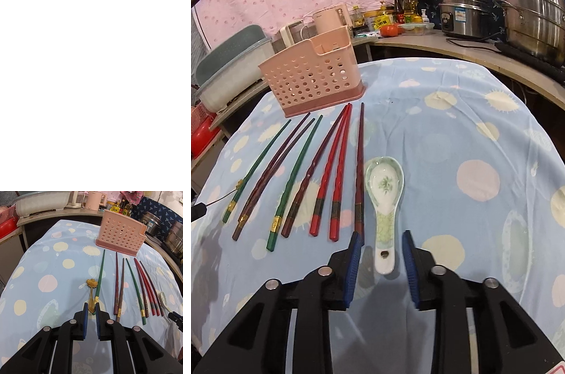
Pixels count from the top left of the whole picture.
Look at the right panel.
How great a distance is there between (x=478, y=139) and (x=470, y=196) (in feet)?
0.266

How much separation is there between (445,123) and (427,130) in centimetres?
2.8

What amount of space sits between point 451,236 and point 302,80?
0.344 metres

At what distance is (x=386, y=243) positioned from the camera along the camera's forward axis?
139mm

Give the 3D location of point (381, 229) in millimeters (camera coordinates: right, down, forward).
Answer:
(3, 35, 147)

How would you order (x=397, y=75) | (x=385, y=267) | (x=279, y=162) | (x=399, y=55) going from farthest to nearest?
1. (x=399, y=55)
2. (x=397, y=75)
3. (x=279, y=162)
4. (x=385, y=267)

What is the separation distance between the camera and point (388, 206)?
0.158 metres

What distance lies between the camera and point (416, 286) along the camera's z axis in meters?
0.070

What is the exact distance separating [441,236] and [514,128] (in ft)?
0.602

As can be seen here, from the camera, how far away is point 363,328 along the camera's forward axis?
105mm

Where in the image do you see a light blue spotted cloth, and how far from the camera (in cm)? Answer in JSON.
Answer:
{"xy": [475, 178], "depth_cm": 16.0}

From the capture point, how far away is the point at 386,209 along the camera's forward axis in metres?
0.157

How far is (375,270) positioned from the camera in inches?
5.22

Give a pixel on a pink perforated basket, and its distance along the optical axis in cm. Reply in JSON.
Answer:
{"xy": [311, 77], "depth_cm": 26.8}

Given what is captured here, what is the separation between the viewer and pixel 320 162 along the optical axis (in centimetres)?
22.3

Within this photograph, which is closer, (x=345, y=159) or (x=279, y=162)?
(x=345, y=159)

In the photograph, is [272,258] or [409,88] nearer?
[272,258]

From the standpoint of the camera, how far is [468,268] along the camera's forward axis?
0.379 ft

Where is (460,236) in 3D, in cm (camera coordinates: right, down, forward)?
(6.8, 4.0, 13.3)
